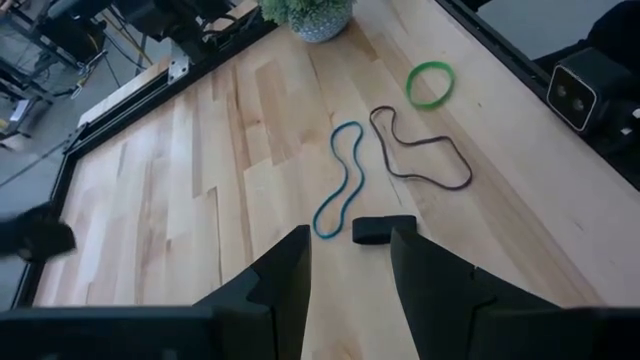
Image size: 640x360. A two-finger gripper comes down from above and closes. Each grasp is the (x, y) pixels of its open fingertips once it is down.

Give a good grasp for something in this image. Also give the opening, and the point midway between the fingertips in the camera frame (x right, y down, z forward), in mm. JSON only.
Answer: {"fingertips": [[384, 210], [387, 253]], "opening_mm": 41, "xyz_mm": [57, 43, 291]}

